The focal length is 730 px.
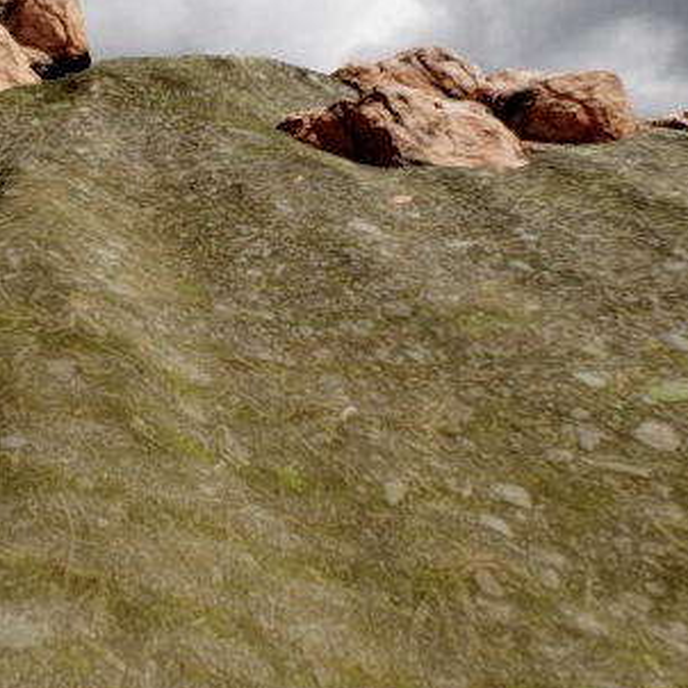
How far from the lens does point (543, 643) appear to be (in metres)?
19.5

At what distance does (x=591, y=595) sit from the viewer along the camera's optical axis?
2102cm

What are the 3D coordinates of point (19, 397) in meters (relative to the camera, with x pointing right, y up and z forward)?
(-9.80, -1.63, 21.23)

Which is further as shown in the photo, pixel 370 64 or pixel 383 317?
pixel 370 64

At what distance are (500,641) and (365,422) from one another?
27.7ft

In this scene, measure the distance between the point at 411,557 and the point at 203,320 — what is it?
13.1m

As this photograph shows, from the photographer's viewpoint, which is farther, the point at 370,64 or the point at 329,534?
the point at 370,64

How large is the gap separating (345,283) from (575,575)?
1621 centimetres

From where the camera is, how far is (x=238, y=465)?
73.9 feet

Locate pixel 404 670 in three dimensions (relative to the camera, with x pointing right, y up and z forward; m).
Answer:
(1.09, -6.96, 18.08)

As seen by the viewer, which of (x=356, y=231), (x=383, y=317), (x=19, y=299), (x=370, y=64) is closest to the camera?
(x=19, y=299)

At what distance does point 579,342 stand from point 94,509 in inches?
799

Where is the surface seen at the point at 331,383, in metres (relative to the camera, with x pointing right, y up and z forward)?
(-0.65, -1.30, 27.88)

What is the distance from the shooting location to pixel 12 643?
47.4 feet

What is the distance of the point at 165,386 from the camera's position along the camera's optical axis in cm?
2430

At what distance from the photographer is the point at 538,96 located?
2212 inches

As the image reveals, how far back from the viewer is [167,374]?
81.9 feet

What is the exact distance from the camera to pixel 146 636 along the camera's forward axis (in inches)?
616

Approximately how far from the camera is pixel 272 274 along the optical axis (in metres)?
34.7

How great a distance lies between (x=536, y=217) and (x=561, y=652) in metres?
27.1

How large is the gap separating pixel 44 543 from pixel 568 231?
103ft

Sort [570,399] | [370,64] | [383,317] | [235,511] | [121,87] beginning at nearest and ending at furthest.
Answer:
[235,511] < [570,399] < [383,317] < [121,87] < [370,64]

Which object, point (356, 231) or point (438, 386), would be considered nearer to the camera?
point (438, 386)
